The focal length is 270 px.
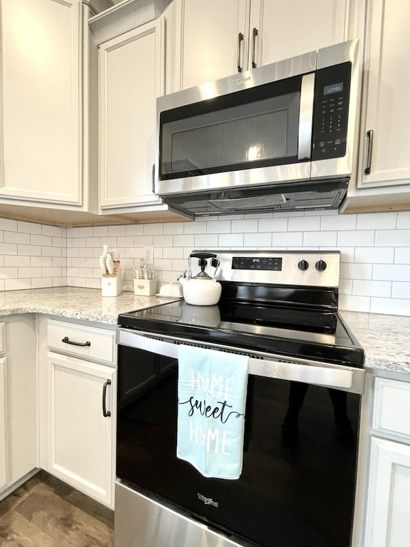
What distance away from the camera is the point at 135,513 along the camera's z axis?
1012 millimetres

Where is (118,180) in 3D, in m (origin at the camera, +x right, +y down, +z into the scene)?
(-0.47, -0.51, 1.50)

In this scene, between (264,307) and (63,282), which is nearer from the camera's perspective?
(264,307)

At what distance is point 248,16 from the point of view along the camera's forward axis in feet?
3.67

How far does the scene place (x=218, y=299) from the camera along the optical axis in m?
1.35

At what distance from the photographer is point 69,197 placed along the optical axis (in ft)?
4.90

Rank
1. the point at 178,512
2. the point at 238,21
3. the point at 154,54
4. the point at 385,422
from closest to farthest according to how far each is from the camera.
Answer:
the point at 385,422 → the point at 178,512 → the point at 238,21 → the point at 154,54

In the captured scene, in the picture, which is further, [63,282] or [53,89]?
[63,282]

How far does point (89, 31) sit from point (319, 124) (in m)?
1.37

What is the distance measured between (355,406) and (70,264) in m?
2.03

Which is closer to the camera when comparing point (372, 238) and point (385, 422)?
point (385, 422)

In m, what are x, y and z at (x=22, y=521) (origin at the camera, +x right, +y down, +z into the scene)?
(-0.80, 1.08, 1.17)

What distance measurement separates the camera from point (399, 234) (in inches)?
47.6

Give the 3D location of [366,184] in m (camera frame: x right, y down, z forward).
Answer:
(0.60, -0.33, 1.01)

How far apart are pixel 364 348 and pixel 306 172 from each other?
0.61 m

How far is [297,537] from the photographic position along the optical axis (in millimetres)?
763

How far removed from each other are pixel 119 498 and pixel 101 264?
1.11m

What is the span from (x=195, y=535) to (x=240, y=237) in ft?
4.14

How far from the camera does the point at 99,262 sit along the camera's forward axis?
6.41ft

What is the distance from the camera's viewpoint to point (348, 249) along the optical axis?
1.30 meters

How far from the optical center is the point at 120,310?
117 cm

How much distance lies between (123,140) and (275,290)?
3.70 feet

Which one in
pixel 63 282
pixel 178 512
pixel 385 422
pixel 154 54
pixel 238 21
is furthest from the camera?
pixel 63 282
